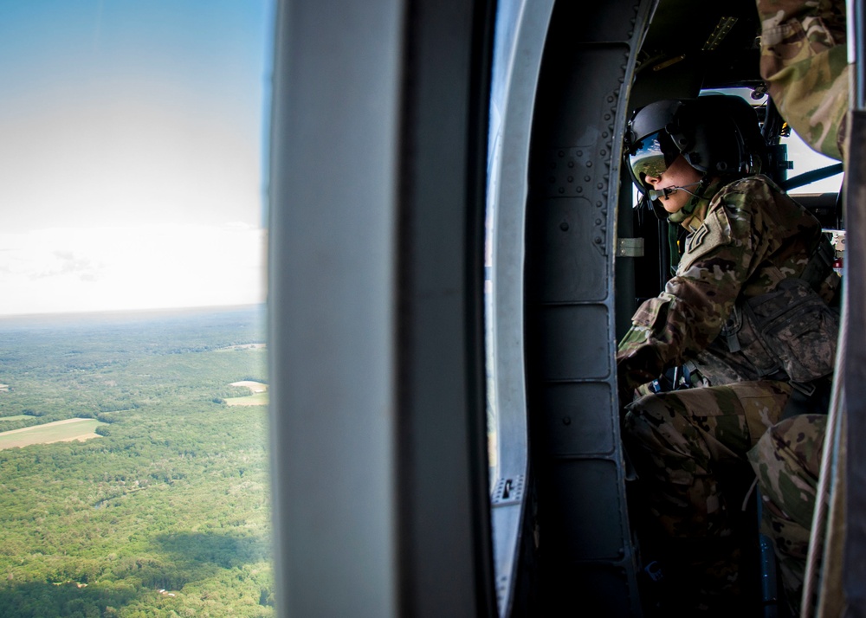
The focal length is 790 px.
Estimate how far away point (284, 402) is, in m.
0.674
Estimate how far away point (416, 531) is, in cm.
67.9
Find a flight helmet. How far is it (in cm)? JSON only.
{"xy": [694, 138], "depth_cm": 160.5}
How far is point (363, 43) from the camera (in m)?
0.680
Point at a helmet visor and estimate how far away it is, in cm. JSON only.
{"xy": [651, 157], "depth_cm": 165.0}
